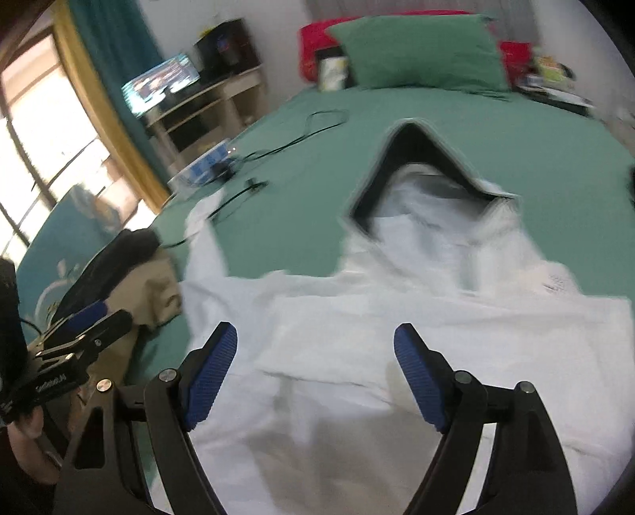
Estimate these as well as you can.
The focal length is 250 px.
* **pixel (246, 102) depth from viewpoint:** 1522 millimeters.
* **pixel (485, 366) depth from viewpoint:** 138 millimeters.
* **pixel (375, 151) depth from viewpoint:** 412 millimeters.
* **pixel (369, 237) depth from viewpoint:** 243 millimeters.
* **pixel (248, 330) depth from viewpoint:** 220 millimeters.
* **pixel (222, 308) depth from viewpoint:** 249 millimeters.
